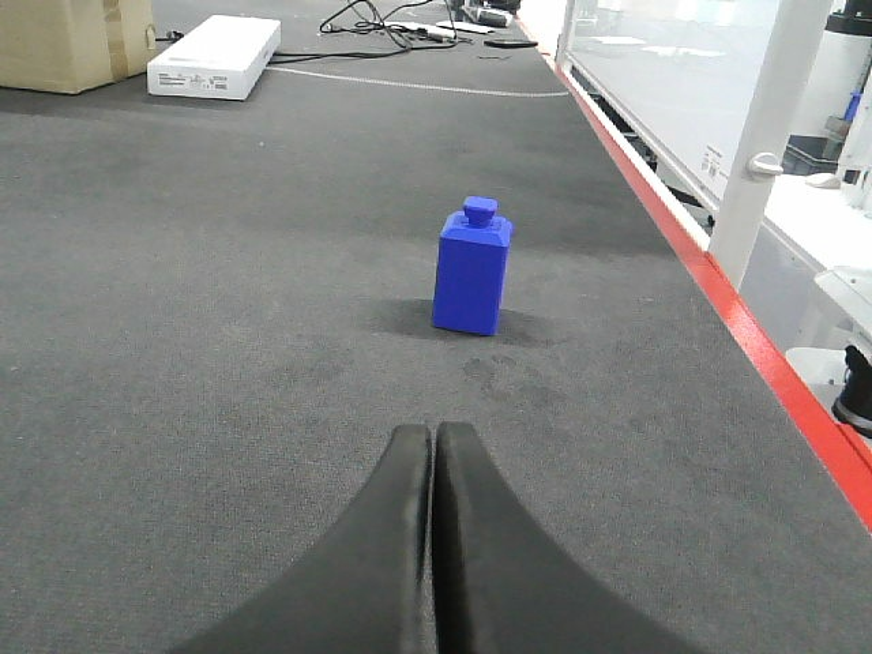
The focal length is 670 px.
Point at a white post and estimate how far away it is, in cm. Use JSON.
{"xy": [763, 136], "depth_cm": 60.1}
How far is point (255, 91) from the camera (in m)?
1.115
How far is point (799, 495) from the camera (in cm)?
35.9
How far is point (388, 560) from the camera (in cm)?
7.9
